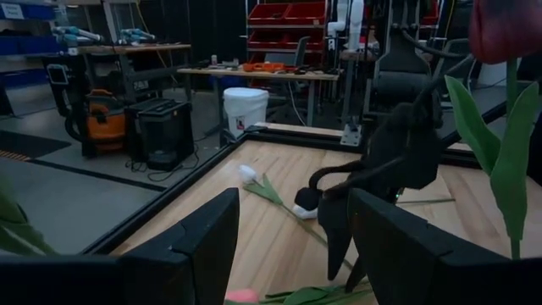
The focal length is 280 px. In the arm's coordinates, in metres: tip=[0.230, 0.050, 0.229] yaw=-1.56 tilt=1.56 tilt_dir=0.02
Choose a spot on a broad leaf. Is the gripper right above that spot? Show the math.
Broad leaf: pixel (477, 135)
Where the gripper would land: below the image
Error right in the image ≈ 0.122 m
Error up in the image ≈ 0.076 m
Image right, in the arm's axes = (cos(yaw), sin(yaw)) = (cos(-1.56), sin(-1.56)) = (0.011, -1.000)
Image up, in the arm's axes = (-sin(yaw), cos(yaw)) = (1.000, 0.011)
Move = error right × image right + error up × image up = 0.122 × (0.011, -1.000) + 0.076 × (1.000, 0.011) = (0.077, -0.121) m
Target = tip + move = (0.230, 0.050) + (0.077, -0.121) = (0.307, -0.071) m
Length of the move = √(0.077² + (-0.121)²) = 0.143 m
Lined up (within 0.02 m)? 0.143 ≥ 0.02, so no
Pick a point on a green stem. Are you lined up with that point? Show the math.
Green stem: pixel (512, 63)
Where the gripper would land: below the image
Error right in the image ≈ 0.124 m
Error up in the image ≈ 0.068 m
Image right, in the arm's axes = (cos(yaw), sin(yaw)) = (cos(-1.56), sin(-1.56)) = (0.011, -1.000)
Image up, in the arm's axes = (-sin(yaw), cos(yaw)) = (1.000, 0.011)
Move = error right × image right + error up × image up = 0.124 × (0.011, -1.000) + 0.068 × (1.000, 0.011) = (0.069, -0.123) m
Target = tip + move = (0.230, 0.050) + (0.069, -0.123) = (0.299, -0.073) m
Length of the move = √(0.069² + (-0.123)²) = 0.141 m
Lined up (within 0.02 m)? 0.141 ≥ 0.02, so no
